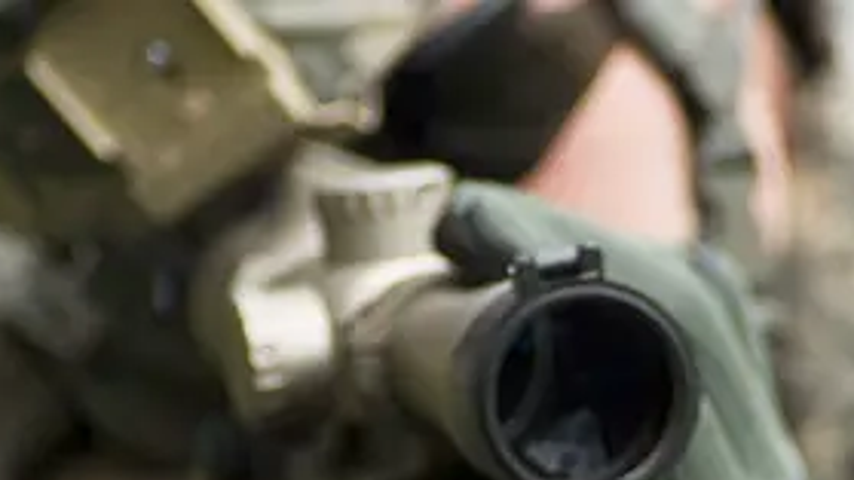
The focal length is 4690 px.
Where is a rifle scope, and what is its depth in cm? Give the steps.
Location: (546, 380)
Opposite edges: (387, 325), (693, 429)
Size in the image = √((693 - 387)² + (429 - 325)²) = 323 px
True size ≈ 8.6 cm
Distance from the camera = focal length · true size / size in the image = 4690 · 8.6 / 323 = 124.9 cm
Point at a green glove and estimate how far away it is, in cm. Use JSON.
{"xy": [730, 365], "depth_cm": 130.2}
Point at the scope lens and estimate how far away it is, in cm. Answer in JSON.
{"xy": [589, 395], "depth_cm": 125.9}
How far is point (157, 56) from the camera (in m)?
1.419
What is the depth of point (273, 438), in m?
1.392
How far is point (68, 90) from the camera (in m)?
1.421
